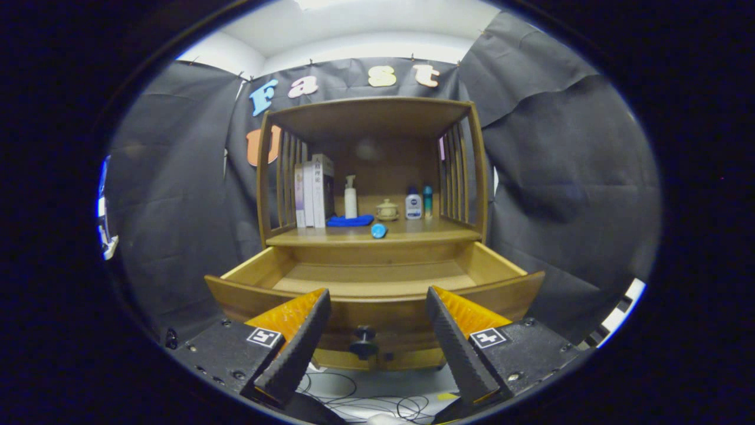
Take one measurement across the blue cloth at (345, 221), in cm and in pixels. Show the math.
True size: about 15.1 cm
Endpoints: (326, 222), (372, 220)
Apparent size = sqrt((372 - 326)^2 + (222 - 220)^2) = 46 px
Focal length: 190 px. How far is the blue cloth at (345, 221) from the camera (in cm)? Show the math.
Depth = focal length * true size / apparent size = 190 * 15.1 / 46 = 62.4 cm
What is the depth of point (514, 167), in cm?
75.2
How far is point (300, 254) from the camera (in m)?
0.517
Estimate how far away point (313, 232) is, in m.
0.511
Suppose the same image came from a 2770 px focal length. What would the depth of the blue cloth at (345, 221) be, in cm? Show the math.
Depth = focal length * true size / apparent size = 2770 * 15.1 / 46 = 909.3 cm
